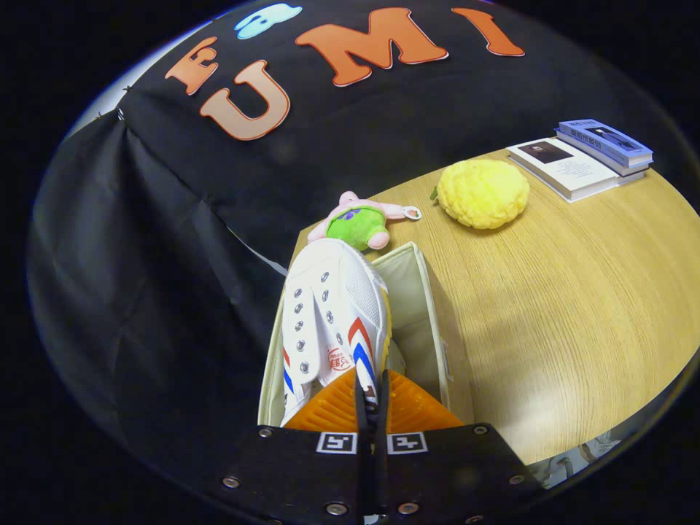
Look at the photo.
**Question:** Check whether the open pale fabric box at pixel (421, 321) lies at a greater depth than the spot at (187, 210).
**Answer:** no

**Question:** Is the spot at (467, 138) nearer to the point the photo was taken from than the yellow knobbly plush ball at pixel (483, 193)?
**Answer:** no

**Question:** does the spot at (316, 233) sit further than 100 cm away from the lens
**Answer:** no

